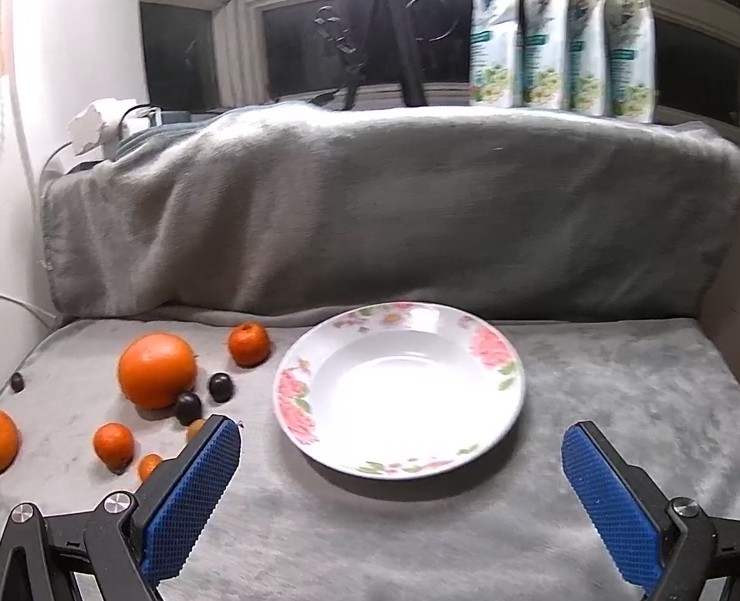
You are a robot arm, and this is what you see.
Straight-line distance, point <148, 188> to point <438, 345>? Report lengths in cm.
31.8 centimetres
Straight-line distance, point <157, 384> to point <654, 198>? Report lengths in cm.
45.8 centimetres
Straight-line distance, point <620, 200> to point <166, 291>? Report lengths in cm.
47.4 centimetres
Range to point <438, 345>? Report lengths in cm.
32.0 centimetres
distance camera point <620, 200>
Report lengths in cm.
28.3 centimetres
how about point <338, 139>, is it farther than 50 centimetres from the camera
No
